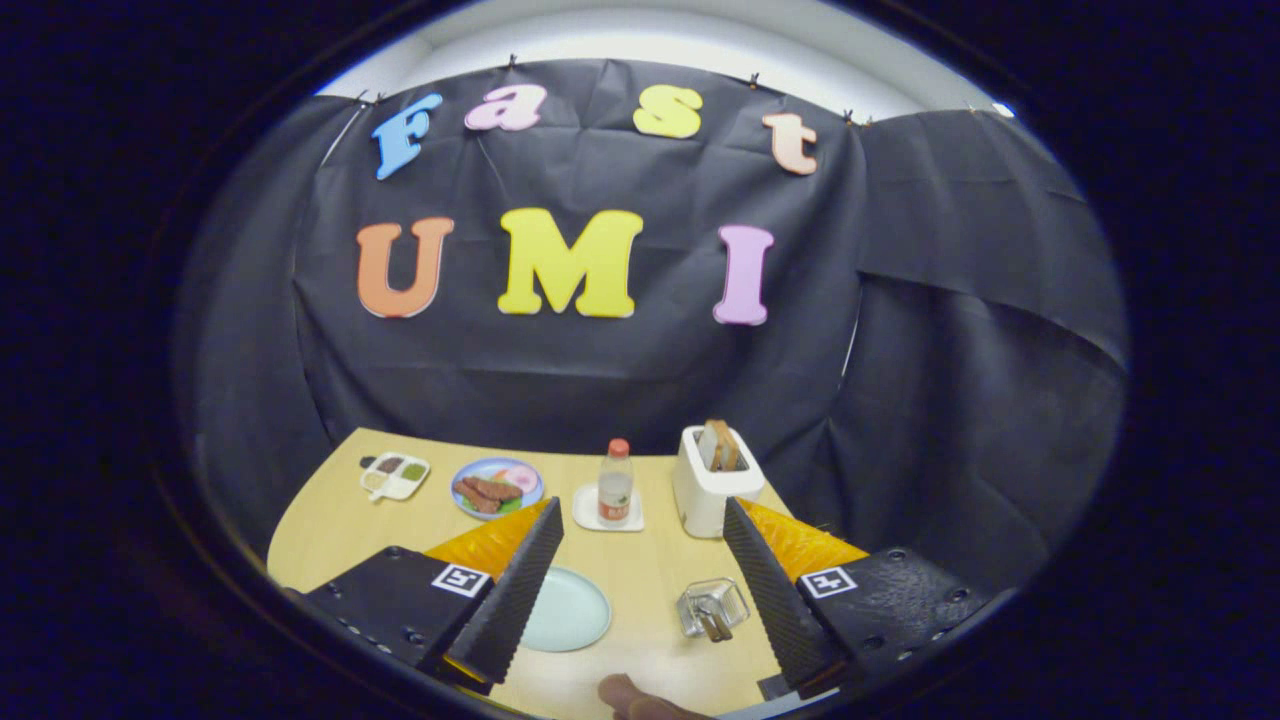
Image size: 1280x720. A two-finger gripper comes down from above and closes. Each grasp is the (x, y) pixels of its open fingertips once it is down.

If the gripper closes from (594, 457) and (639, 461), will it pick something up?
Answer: Yes

